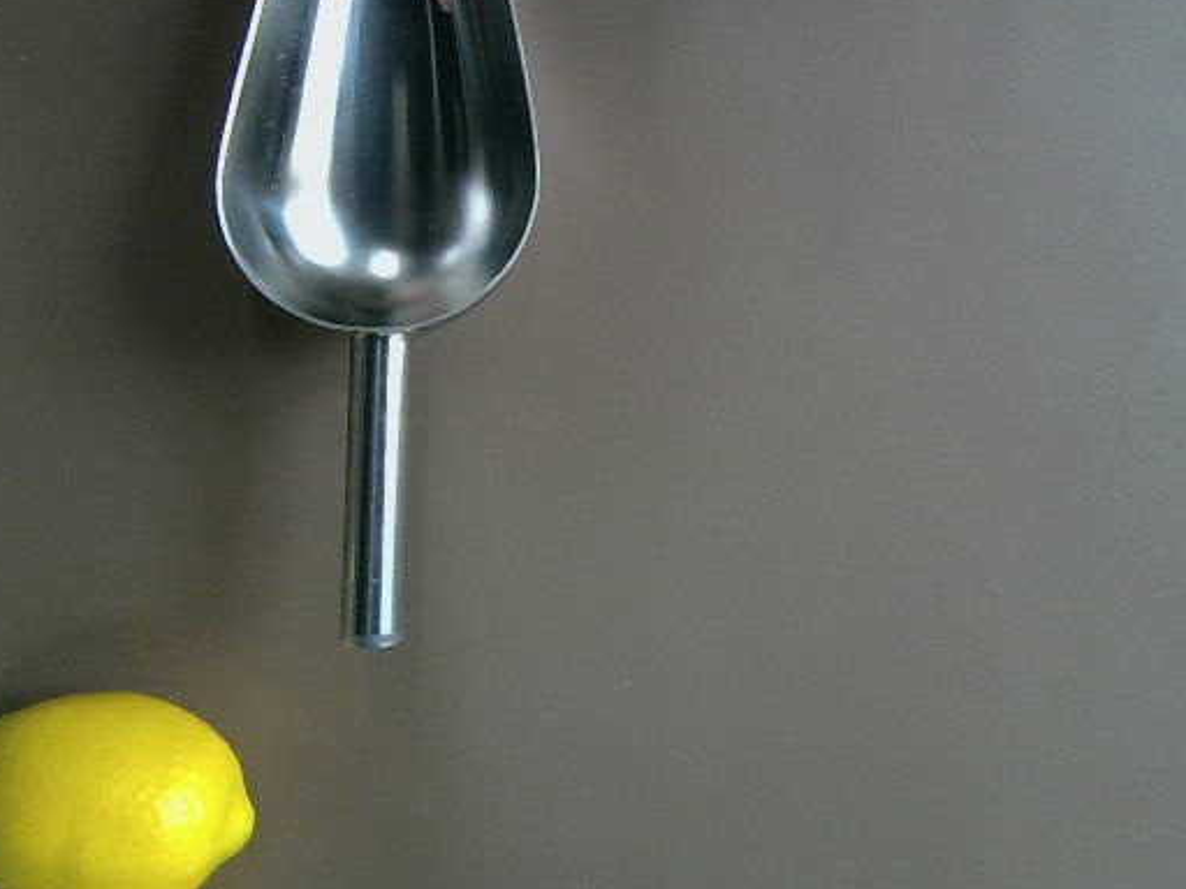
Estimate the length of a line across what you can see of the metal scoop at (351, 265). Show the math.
Real span ≈ 7.9 cm
Edge pixels: (224, 236), (484, 296)
Span in pixels = √((484 - 224)² + (296 - 236)²) = 267 px
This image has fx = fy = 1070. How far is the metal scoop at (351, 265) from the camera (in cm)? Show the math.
Depth = focal length × real span / span in pixels = 1070 × 7.9 / 267 = 31.7 cm
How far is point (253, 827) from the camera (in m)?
0.378
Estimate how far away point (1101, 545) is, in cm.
39.6
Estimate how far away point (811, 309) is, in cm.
38.2
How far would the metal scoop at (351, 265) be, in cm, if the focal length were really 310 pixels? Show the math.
Depth = focal length × real span / span in pixels = 310 × 7.9 / 267 = 9.2 cm
